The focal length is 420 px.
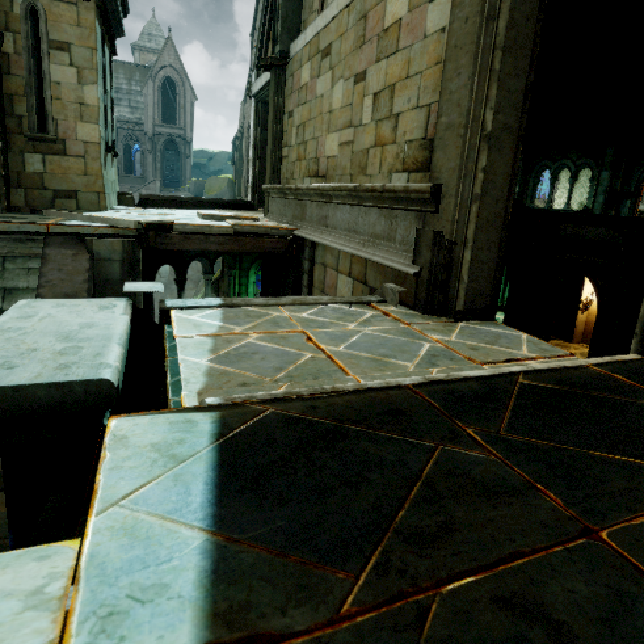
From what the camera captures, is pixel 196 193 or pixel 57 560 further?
pixel 196 193

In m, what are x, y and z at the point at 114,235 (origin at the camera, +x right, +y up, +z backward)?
(-3.40, 1.45, -6.99)

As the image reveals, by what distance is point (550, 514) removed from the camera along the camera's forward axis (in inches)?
42.2

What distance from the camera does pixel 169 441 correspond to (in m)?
1.28

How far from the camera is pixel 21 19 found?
7138mm

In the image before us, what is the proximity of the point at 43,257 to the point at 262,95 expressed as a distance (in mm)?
9297

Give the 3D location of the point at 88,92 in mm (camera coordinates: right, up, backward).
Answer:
(-4353, 4316, -7792)

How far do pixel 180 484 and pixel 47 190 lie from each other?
29.2 ft

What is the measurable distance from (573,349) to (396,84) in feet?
49.8

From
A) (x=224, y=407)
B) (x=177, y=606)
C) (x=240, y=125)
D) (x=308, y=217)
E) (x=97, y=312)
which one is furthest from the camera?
(x=240, y=125)

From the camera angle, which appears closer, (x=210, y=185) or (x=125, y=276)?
(x=125, y=276)

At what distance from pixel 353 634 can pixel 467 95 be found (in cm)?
421

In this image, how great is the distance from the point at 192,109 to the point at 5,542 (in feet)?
149

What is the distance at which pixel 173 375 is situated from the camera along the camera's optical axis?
104 inches

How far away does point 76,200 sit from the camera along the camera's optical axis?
8.20 m

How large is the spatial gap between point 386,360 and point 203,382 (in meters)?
1.29

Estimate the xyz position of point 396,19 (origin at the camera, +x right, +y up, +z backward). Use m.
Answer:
(1.02, 4.10, -5.38)

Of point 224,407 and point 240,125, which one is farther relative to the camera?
point 240,125

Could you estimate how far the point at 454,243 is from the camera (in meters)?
4.10

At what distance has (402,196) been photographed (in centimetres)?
459

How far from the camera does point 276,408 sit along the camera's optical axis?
4.96ft

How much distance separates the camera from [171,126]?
43.2m

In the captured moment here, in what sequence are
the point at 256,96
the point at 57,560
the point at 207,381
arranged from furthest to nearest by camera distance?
the point at 256,96, the point at 207,381, the point at 57,560
